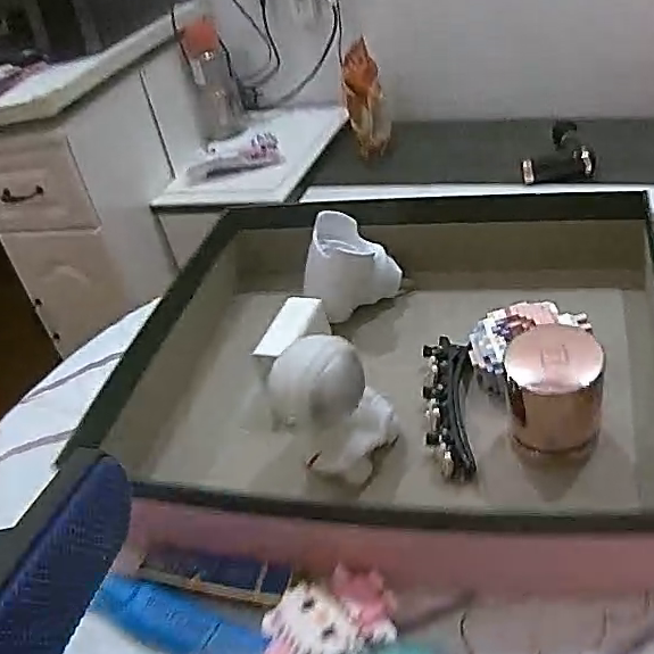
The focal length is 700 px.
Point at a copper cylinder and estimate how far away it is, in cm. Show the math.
Position in the image: (554, 365)
Endpoints: (554, 324), (554, 454)
Apparent size = 454 - 324 = 130 px
Physical size ~ 6.0 cm
Distance from the camera = focal length * physical size / apparent size = 700 * 6.0 / 130 = 32.3 cm
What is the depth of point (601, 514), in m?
0.233
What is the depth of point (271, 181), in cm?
126.9
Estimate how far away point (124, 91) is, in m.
1.213
